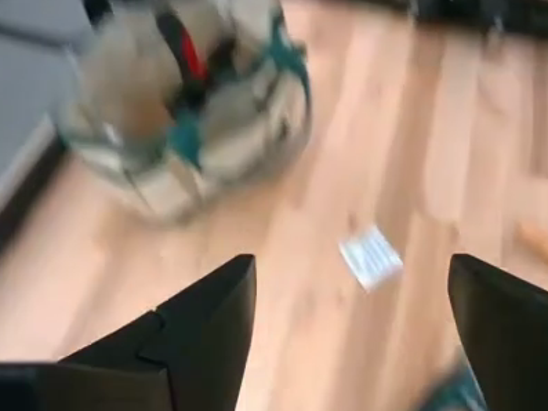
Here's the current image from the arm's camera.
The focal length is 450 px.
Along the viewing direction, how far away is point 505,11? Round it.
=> Looks like 54 centimeters.
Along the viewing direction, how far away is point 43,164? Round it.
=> Looks like 50 centimeters.
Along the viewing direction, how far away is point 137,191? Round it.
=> Looks like 39 centimeters.
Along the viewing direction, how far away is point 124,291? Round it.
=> Looks like 43 centimeters.
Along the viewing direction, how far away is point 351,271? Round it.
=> Looks like 43 centimeters.
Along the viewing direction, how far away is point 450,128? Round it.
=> Looks like 51 centimeters.
